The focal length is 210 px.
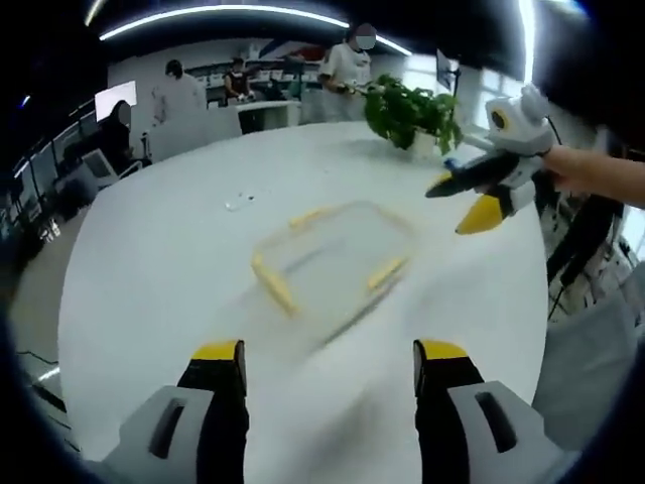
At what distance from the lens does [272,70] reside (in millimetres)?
3206

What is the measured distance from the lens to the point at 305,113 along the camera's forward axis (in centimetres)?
254.1

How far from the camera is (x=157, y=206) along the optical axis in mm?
370

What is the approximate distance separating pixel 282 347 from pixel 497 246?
1.436 ft

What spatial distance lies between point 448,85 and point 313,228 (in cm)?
234.9

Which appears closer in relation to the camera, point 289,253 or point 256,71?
point 289,253

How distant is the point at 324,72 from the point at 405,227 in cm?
142.3

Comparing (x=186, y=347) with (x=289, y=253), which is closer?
(x=186, y=347)

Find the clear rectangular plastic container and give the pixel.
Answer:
(333, 263)

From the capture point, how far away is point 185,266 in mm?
256

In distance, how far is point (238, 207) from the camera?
1.227 ft

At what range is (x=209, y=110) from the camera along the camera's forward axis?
0.697m

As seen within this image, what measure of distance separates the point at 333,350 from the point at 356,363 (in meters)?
0.027

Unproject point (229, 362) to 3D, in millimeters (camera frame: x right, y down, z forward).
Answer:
(-43, 52, 74)

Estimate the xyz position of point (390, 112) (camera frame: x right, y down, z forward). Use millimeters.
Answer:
(195, -415, 573)

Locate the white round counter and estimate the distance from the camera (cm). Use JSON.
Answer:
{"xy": [151, 292], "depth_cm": 21.2}

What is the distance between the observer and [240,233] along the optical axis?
31.8cm

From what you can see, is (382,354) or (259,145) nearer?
(382,354)

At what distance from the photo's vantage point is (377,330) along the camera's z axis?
215mm
